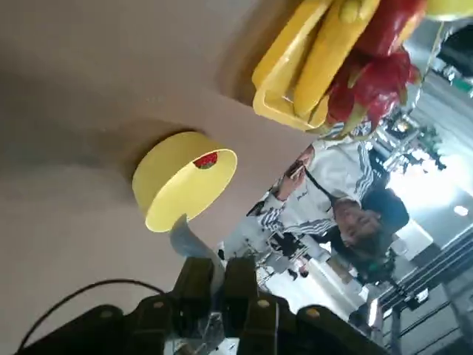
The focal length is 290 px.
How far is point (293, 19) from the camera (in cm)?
27.1
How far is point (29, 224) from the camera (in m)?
0.242
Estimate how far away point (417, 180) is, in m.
5.192
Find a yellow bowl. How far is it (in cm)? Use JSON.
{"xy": [178, 195], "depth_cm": 34.3}
